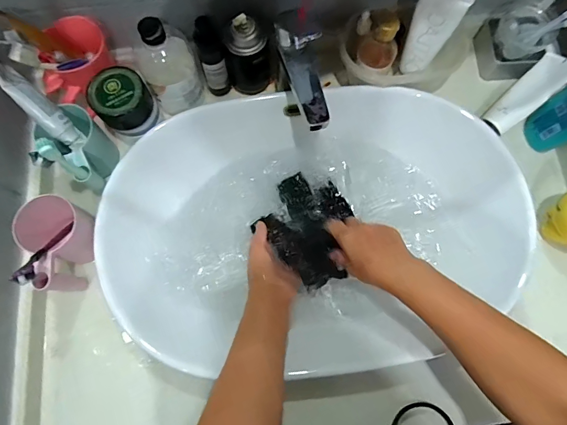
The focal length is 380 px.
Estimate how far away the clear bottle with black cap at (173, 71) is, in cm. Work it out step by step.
Endpoints: (149, 16), (185, 110)
Physical span ~ 14.3 cm
Apparent span = sqrt((185 - 149)**2 + (110 - 16)**2) = 101 px
Distance = focal length * physical span / apparent span = 380 * 14.3 / 101 = 53.8 cm
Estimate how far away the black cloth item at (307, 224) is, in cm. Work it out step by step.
Endpoints: (299, 172), (318, 288)
Physical span ~ 18.4 cm
Apparent span = sqrt((318 - 299)**2 + (288 - 172)**2) = 118 px
Distance = focal length * physical span / apparent span = 380 * 18.4 / 118 = 59.3 cm
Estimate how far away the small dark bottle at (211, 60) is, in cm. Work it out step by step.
Endpoints: (200, 15), (223, 95)
Physical span ~ 12.1 cm
Apparent span = sqrt((223 - 200)**2 + (95 - 15)**2) = 83 px
Distance = focal length * physical span / apparent span = 380 * 12.1 / 83 = 55.4 cm
